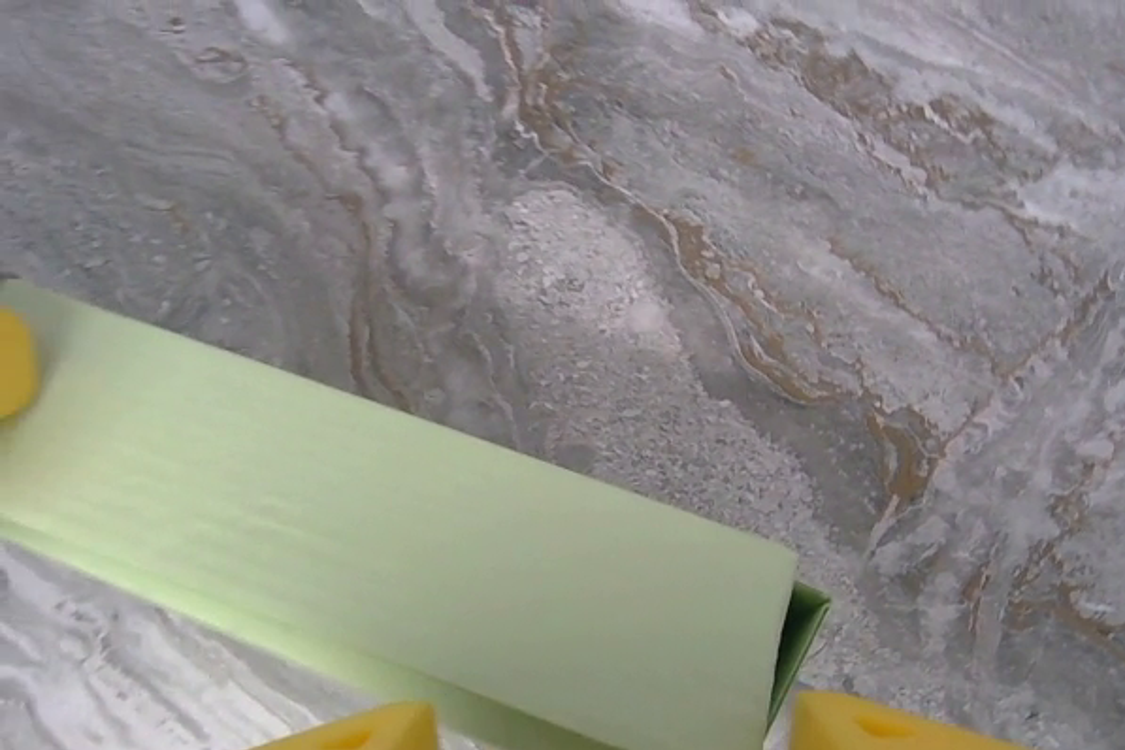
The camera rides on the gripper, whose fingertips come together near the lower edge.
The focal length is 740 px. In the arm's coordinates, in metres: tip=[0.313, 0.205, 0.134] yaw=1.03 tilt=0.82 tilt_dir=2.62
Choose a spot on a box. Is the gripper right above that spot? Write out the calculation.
Box: at (415, 547)
Where the gripper would land: (615, 732)
Error right in the picture ~ -0.030 m
Error up in the picture ~ 0.027 m
Picture right, in the arm's axes = (cos(yaw), sin(yaw)) = (cos(1.03), sin(1.03)) = (0.515, 0.857)
Picture up, in the arm's axes = (-sin(yaw), cos(yaw)) = (-0.857, 0.515)
Move = error right * picture right + error up * picture up = -0.030 * (0.515, 0.857) + 0.027 * (-0.857, 0.515) = (-0.039, -0.012) m
Goal = tip + move = (0.313, 0.205) + (-0.039, -0.012) = (0.274, 0.193) m
Distance to move = sqrt((-0.039)**2 + (-0.012)**2) = 0.041 m
Lined up (within 0.02 m)? 0.041 >= 0.02, so no
